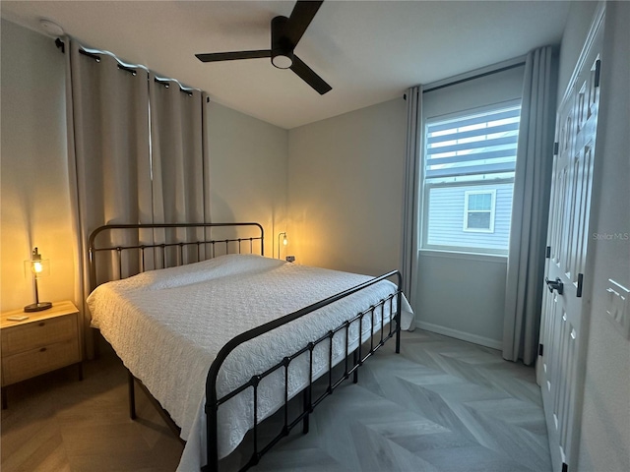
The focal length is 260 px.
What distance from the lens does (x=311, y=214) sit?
399 cm

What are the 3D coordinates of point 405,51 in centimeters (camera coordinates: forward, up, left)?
(222, 157, -77)

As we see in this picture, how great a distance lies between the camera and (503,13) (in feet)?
5.88

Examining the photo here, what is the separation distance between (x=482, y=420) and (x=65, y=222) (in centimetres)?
351

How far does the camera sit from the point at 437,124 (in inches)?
115

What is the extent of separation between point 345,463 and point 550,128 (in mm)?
2927

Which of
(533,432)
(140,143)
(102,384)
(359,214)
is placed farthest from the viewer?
(359,214)

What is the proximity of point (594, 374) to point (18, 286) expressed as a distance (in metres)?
3.42

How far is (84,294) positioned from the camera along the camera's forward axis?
219 centimetres

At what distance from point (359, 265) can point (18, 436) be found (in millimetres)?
3201

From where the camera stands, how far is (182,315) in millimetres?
1555

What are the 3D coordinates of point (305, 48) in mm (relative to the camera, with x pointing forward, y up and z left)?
(2174, 1565, 78)

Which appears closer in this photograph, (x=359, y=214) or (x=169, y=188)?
(x=169, y=188)

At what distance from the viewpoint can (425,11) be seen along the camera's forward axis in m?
1.77

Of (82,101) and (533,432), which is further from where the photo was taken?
(82,101)

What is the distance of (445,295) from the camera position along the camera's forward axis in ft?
9.55

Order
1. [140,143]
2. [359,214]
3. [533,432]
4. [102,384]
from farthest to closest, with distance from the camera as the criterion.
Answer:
[359,214] > [140,143] > [102,384] > [533,432]

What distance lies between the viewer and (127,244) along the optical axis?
243 cm

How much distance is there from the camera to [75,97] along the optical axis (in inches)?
82.3

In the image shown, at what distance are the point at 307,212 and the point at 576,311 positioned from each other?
322 centimetres

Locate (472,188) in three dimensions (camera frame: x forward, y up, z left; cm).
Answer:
(275, 50, -167)

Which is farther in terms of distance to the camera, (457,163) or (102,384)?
(457,163)

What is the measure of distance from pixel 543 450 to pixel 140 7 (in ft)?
12.2
